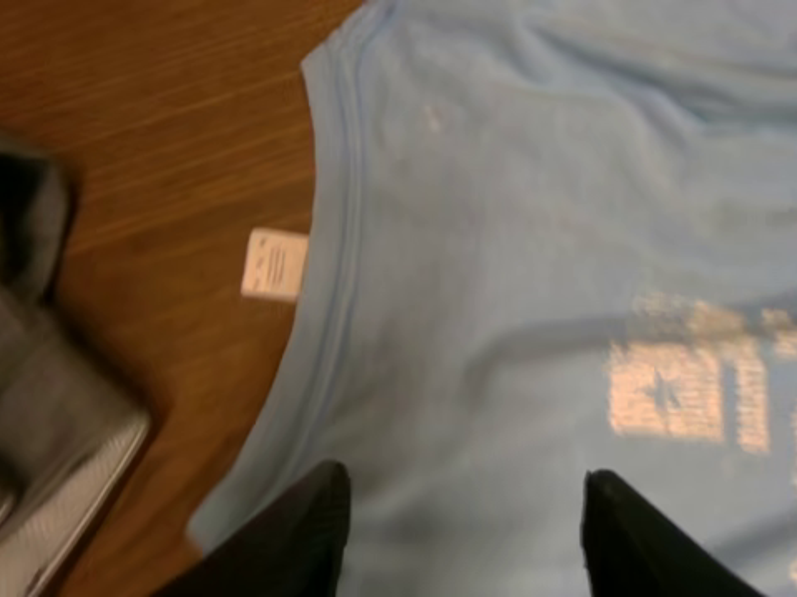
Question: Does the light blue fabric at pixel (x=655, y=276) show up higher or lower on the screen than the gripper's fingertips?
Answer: Higher

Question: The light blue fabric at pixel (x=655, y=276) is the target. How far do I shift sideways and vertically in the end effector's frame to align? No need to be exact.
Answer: 8 cm right / 2 cm down

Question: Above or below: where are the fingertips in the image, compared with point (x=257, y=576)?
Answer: Above

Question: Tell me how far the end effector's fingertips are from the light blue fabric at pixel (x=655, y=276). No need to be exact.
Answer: Around 17 cm

